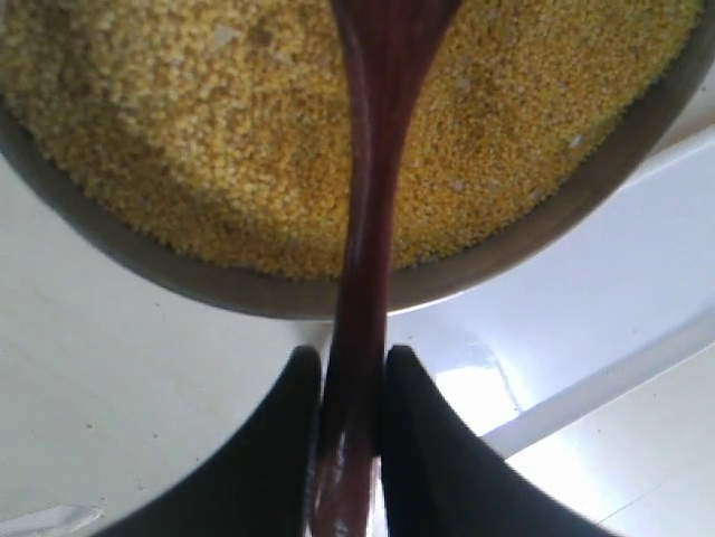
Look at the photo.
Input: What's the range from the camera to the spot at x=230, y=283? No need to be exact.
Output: 12 cm
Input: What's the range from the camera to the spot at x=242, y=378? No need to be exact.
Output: 24 cm
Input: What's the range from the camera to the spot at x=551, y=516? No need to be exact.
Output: 6 cm
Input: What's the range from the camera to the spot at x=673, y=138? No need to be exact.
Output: 25 cm
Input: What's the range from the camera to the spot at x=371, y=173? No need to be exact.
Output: 10 cm
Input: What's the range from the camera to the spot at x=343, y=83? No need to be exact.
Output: 12 cm
